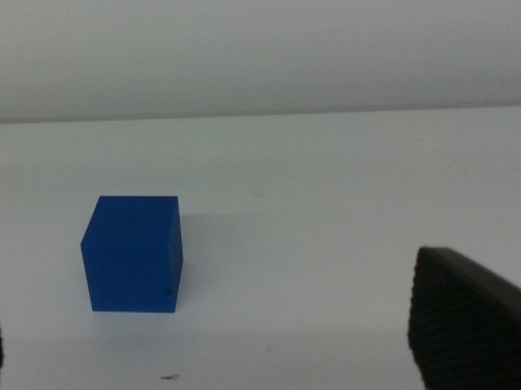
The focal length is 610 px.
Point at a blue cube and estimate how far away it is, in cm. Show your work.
Location: (131, 241)
Opposite edges: (131, 197), (131, 310)
Size in pixels = 310 - 197 = 113 px
Physical size ≈ 6.7 cm
Distance from the camera = focal length * physical size / size in pixels = 610 * 6.7 / 113 = 36.2 cm
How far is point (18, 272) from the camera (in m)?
0.390
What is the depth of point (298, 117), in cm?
58.5
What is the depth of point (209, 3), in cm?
60.2
